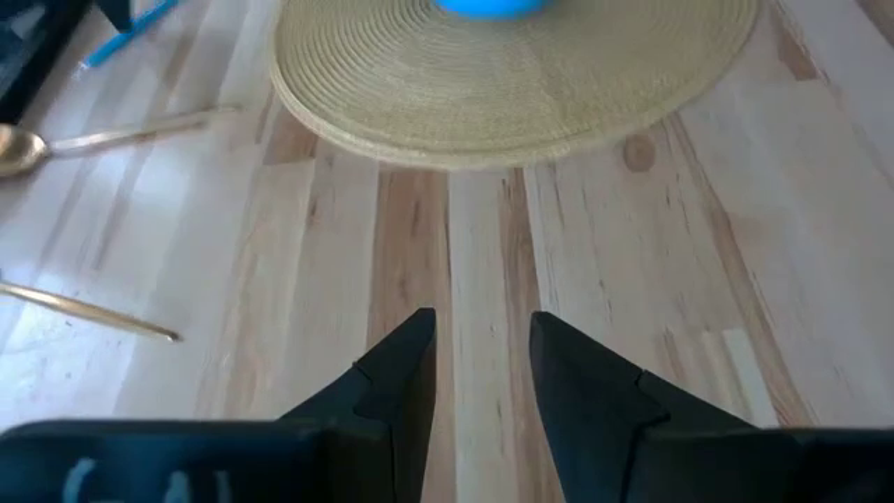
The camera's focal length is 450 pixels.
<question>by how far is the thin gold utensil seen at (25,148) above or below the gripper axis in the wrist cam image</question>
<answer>16 millimeters up</answer>
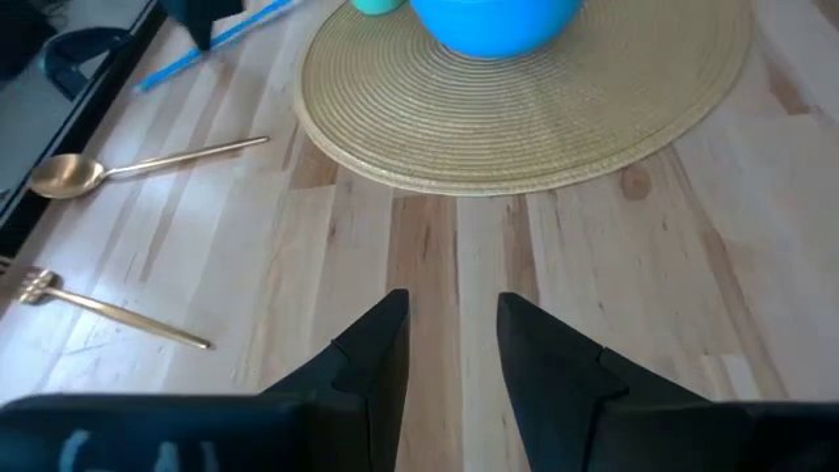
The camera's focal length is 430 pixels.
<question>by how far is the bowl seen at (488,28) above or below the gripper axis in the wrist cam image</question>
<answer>95 millimeters up</answer>
